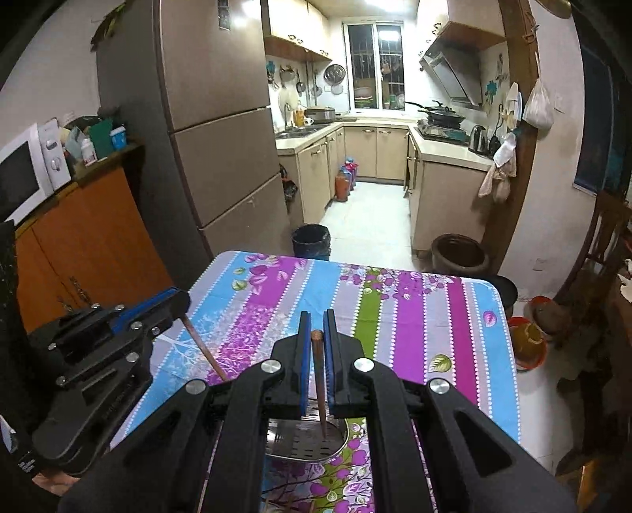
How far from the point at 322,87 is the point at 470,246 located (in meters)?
2.710

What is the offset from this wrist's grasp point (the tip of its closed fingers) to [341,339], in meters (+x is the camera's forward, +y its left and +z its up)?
(-0.031, -0.009, 0.003)

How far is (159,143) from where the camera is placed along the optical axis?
24.04 inches

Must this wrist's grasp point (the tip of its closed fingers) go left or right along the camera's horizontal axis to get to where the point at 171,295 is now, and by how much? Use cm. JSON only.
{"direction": "left", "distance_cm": 9.9}

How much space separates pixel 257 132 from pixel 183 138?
1.320 ft

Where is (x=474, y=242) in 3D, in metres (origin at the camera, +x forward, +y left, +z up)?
(1.355, -1.029, 0.121)

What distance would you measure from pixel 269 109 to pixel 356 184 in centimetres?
209.6

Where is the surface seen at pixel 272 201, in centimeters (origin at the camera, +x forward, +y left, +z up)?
(117.4, 22.5, 29.9)

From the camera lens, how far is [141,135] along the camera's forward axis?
612 millimetres

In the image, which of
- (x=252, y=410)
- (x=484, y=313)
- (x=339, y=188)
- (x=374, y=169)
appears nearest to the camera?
(x=252, y=410)

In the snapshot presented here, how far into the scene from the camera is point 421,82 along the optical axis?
224.7 centimetres

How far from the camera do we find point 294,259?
642 mm

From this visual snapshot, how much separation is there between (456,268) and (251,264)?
1.110 m

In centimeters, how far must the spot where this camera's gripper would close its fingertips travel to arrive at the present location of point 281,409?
6.5

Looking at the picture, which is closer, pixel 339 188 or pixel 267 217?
pixel 267 217

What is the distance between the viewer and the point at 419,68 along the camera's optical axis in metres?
2.137

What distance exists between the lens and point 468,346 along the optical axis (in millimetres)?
389

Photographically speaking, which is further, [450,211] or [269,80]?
[269,80]

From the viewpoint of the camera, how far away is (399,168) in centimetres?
268.1

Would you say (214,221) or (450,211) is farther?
(450,211)

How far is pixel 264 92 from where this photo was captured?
2.914ft

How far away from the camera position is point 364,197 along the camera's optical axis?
2.651m

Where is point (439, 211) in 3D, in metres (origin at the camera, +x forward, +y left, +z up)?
(1.427, -0.794, 0.325)

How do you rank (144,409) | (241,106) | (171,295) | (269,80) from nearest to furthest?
(171,295)
(144,409)
(241,106)
(269,80)

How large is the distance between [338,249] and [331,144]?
3.576 ft

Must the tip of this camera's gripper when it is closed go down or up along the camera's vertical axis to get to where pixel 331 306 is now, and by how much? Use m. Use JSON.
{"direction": "down", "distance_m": 0.060}

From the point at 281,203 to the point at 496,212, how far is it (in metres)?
1.317
